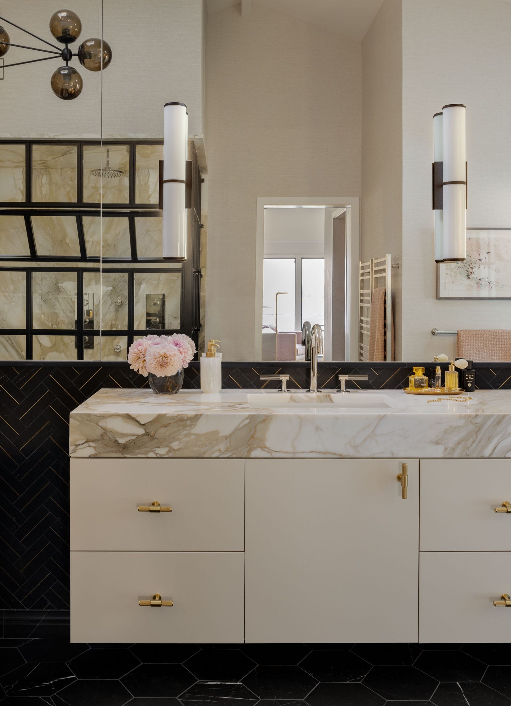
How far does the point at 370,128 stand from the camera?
81.4 inches

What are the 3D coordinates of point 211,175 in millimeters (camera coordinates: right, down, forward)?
(-170, -681, 2100)

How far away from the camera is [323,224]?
2.09m

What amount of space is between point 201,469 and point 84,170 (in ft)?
4.11

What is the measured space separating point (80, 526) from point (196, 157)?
1.38m

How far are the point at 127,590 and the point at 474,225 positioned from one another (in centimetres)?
179

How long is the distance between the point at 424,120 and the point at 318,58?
47 cm

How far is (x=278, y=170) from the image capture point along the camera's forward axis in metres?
2.09

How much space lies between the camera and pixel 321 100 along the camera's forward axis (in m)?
2.07

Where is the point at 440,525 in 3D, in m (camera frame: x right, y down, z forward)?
(0.56, 0.52, 1.66)

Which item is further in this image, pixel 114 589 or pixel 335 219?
pixel 335 219

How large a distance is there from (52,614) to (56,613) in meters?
0.01

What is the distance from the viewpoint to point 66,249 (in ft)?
6.94

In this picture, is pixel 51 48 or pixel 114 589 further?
pixel 51 48

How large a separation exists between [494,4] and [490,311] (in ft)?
3.78

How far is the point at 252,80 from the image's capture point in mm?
2072

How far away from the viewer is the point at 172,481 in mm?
1646

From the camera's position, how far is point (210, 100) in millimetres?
2088

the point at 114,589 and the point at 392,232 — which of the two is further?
the point at 392,232

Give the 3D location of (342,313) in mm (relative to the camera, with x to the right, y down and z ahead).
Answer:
(333, -152, 2102)

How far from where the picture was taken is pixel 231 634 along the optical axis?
1.67 meters
